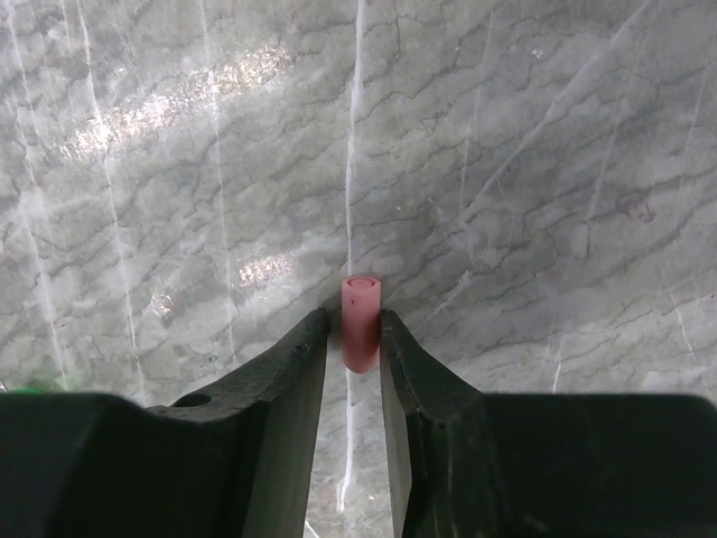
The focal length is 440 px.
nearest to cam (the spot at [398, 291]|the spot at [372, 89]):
spot at [372, 89]
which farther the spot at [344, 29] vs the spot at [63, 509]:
spot at [344, 29]
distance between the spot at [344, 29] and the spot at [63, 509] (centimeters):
11.9
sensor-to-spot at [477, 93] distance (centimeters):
12.2
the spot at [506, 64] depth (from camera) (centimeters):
11.9
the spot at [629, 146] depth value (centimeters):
12.7
